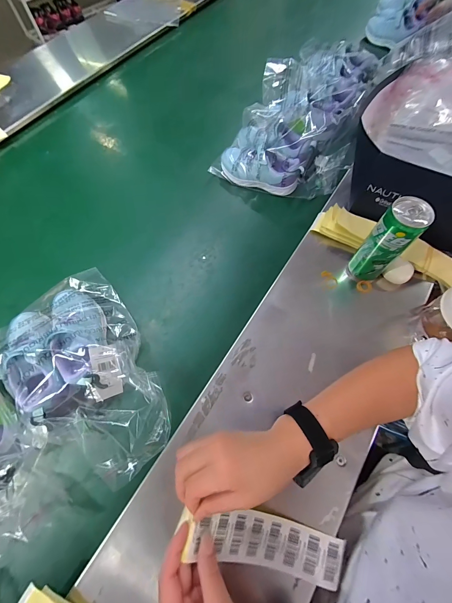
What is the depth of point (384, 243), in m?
0.407
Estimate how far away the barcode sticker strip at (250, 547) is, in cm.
30.8
